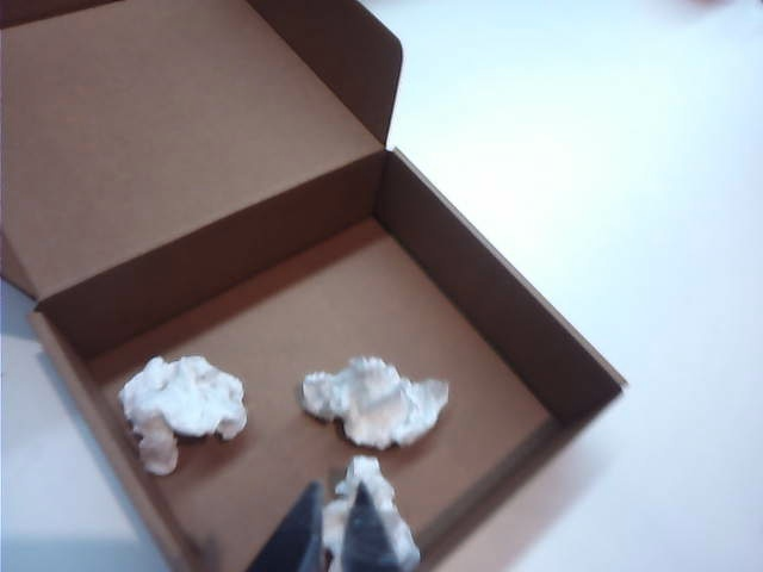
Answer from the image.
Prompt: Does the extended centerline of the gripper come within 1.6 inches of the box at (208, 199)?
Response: no

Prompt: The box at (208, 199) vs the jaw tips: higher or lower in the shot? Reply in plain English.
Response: The box at (208, 199) is higher in the shot.

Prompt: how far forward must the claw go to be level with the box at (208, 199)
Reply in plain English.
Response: Around 7.7 inches forward.

